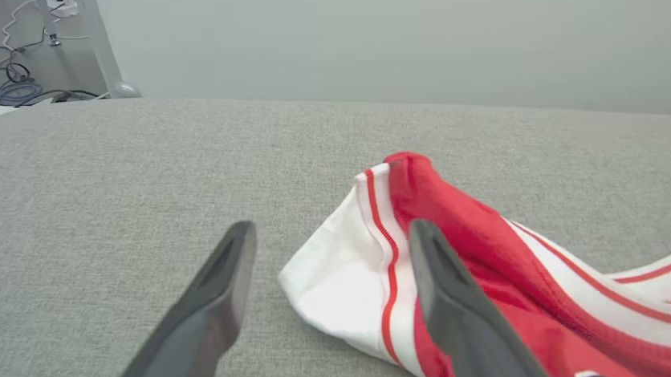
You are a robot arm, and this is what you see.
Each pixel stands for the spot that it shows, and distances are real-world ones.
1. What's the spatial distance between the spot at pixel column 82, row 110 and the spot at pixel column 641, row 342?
41.7 centimeters
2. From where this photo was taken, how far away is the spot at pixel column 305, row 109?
34.8 centimeters
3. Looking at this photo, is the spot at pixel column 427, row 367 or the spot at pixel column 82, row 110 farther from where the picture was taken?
the spot at pixel column 82, row 110
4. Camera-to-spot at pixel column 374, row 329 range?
16.3 centimeters
